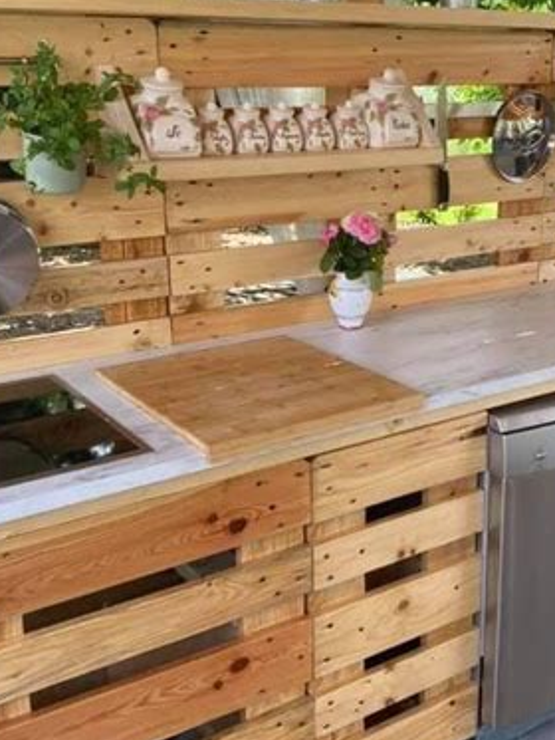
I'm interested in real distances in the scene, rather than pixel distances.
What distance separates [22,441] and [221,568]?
42cm

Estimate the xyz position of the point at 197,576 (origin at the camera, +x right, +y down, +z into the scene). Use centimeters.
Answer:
(-14, 36, 156)

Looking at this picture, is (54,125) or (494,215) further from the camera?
(494,215)

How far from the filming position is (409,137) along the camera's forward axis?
2036 mm

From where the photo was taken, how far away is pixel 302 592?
1638mm

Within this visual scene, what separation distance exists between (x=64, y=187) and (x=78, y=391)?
0.41 m

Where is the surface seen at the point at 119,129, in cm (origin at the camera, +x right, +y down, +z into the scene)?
(-32, -49, 176)

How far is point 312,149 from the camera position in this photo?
1.96m

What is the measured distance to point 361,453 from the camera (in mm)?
1631

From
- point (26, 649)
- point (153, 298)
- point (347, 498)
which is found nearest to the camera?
point (26, 649)

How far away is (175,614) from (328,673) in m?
0.39

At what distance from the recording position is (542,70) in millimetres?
2359

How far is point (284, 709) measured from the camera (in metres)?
1.69

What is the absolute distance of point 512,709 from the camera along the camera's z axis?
1.94 m

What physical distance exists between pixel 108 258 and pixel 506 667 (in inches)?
49.6

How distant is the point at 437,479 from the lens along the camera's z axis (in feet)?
5.70

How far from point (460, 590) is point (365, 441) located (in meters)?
0.46

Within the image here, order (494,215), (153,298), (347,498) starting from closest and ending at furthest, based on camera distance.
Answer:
(347,498)
(153,298)
(494,215)

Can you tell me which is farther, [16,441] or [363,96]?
[363,96]

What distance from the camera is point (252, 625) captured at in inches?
63.1

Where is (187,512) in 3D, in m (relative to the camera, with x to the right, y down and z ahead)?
(-0.15, 0.24, 1.47)

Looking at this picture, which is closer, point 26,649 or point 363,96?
point 26,649

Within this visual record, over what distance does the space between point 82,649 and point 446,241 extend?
4.71ft
